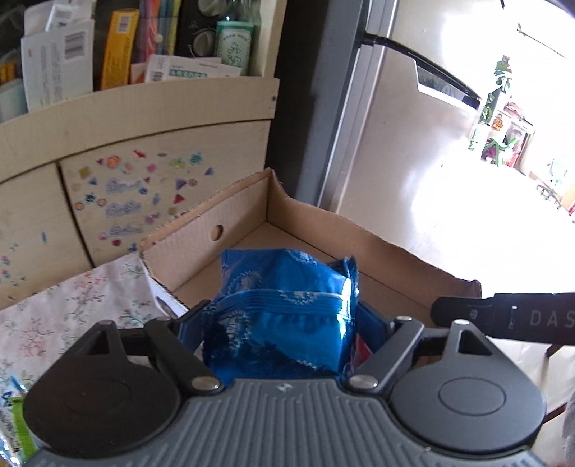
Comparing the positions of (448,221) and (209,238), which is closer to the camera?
(209,238)

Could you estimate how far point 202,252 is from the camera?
0.28 meters

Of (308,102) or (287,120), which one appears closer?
(308,102)

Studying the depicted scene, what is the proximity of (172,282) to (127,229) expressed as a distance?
106 millimetres

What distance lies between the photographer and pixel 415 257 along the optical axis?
0.27 m

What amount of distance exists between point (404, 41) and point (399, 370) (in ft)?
1.11

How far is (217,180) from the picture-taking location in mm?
341

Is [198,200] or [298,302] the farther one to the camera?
[198,200]

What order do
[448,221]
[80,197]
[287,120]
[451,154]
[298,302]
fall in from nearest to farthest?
[298,302]
[80,197]
[287,120]
[451,154]
[448,221]

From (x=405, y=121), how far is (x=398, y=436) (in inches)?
15.44

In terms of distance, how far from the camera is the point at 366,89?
0.27 m

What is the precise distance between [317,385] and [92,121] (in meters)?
0.28

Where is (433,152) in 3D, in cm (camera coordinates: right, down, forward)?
(30.1, -17.9, 45.8)

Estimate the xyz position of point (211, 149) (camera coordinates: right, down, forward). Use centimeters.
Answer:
(-8.9, -11.2, 30.5)

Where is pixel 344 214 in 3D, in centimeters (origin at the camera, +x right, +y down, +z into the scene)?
(9.1, -4.0, 39.6)

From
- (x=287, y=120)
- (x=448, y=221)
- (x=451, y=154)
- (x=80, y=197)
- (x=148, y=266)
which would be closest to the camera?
(x=148, y=266)

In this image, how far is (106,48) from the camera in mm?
171

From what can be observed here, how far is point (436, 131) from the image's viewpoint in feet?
1.35

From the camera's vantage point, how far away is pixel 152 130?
0.24m

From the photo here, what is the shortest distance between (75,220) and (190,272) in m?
0.16

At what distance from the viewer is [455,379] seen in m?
0.05

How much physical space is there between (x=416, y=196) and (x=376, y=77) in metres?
0.35

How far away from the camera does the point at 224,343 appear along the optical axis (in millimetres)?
99
